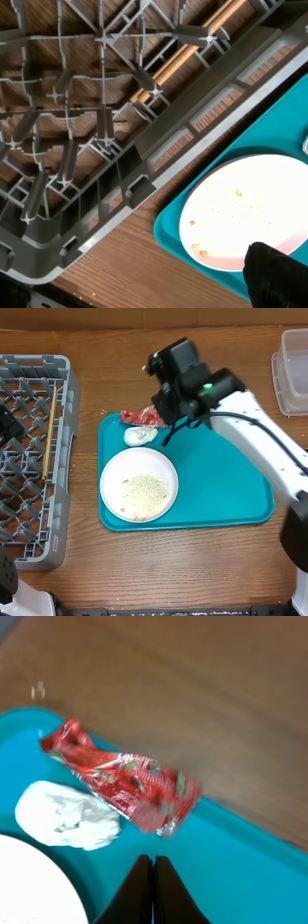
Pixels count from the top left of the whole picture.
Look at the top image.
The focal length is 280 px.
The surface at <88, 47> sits 26.6 cm from the camera.
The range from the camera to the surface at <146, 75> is 25.0 cm.
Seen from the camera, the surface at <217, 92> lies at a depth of 25.3 cm.
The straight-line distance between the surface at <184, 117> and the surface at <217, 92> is 3.6 cm.
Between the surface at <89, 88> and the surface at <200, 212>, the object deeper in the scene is the surface at <200, 212>.
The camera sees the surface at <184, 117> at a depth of 26.5 cm.
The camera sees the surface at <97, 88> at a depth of 28.5 cm.
